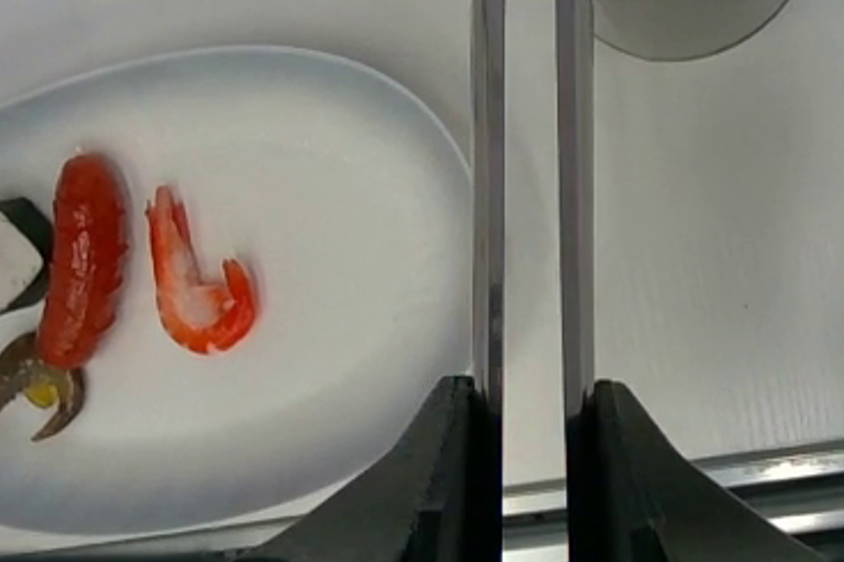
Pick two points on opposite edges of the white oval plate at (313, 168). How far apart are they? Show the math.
Physical size ≈ 19.3 cm
Edges: (109, 71), (209, 521)
Size in the image = sqrt((209 - 109)^2 + (521 - 71)^2) = 461 px
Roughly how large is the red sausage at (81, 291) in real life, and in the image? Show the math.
Physical size ≈ 9.3 cm
Edges: (73, 367), (98, 157)
Size in the image = sqrt((98 - 73)^2 + (367 - 157)^2) = 211 px
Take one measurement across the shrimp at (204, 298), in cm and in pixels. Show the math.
Physical size ≈ 5.7 cm
Edges: (152, 242), (241, 338)
Size in the image = sqrt((241 - 152)^2 + (338 - 242)^2) = 131 px
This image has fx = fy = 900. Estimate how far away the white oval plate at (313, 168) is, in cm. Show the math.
Distance = focal length * physical size / size in the image = 900 * 19.3 / 461 = 37.7 cm
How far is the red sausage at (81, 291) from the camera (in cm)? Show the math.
Distance = focal length * physical size / size in the image = 900 * 9.3 / 211 = 39.7 cm
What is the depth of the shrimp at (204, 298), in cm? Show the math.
Distance = focal length * physical size / size in the image = 900 * 5.7 / 131 = 39.2 cm
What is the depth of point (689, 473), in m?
0.104
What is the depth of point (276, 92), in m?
0.367
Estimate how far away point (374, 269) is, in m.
0.379
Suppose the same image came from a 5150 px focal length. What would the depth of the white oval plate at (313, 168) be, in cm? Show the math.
Distance = focal length * physical size / size in the image = 5150 * 19.3 / 461 = 215.6 cm
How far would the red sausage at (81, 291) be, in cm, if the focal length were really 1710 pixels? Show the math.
Distance = focal length * physical size / size in the image = 1710 * 9.3 / 211 = 75.4 cm
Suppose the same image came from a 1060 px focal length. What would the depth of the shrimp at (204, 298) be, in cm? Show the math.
Distance = focal length * physical size / size in the image = 1060 * 5.7 / 131 = 46.1 cm
